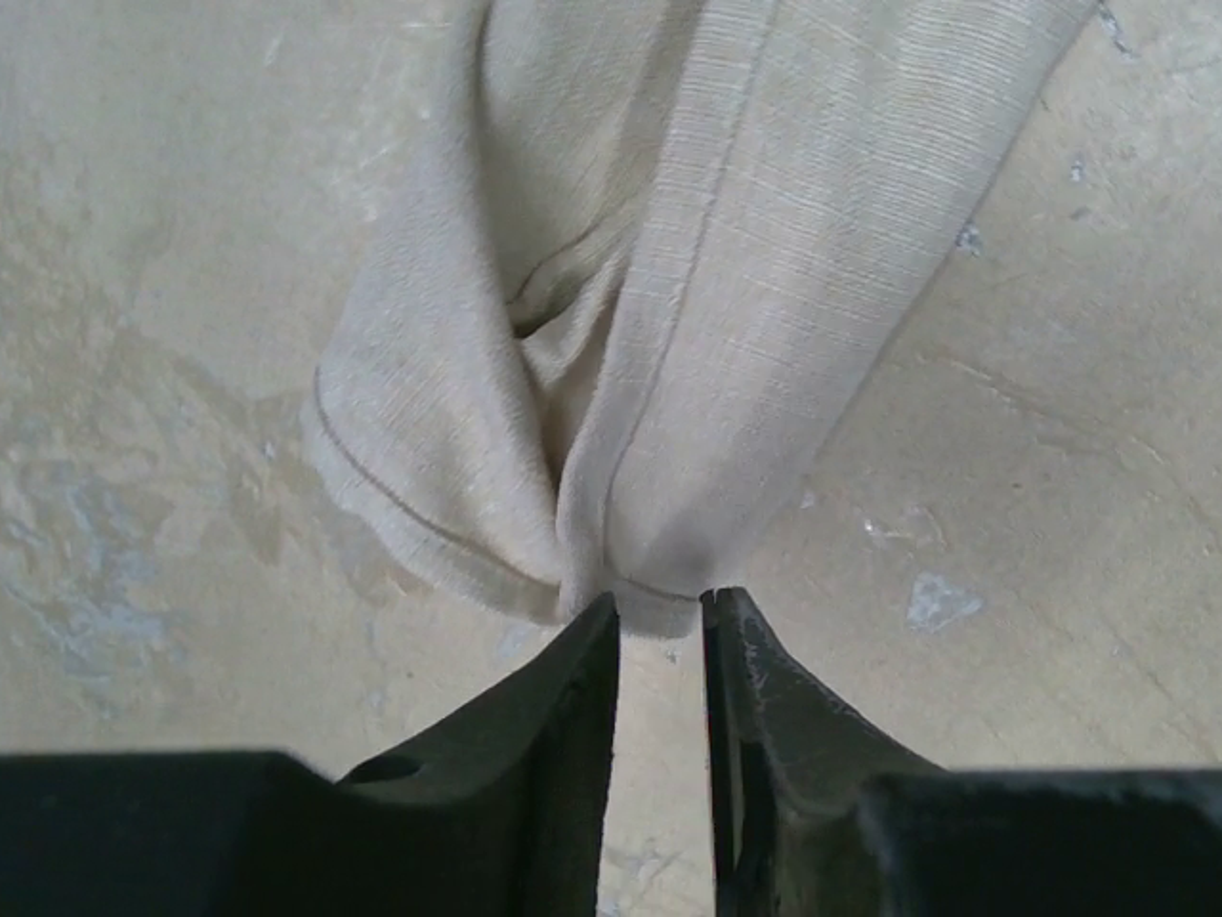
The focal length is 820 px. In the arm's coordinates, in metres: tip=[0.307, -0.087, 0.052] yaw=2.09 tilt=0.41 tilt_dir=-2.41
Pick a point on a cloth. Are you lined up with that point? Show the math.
Cloth: at (701, 170)
Where the gripper would land: (682, 569)
Gap right in the image ≈ 0.003 m
Gap up in the image ≈ 0.072 m
Image right, in the arm's axes = (cos(yaw), sin(yaw)) = (cos(2.09), sin(2.09)) = (-0.496, 0.868)
Image up, in the arm's axes = (-sin(yaw), cos(yaw)) = (-0.868, -0.496)
Move = gap right × image right + gap up × image up = 0.003 × (-0.496, 0.868) + 0.072 × (-0.868, -0.496) = (-0.064, -0.033) m
Goal = tip + move = (0.307, -0.087) + (-0.064, -0.033) = (0.243, -0.120) m
Length of the move = √((-0.064)² + (-0.033)²) = 0.072 m
Lined up (within 0.02 m)? 0.072 ≥ 0.02, so no
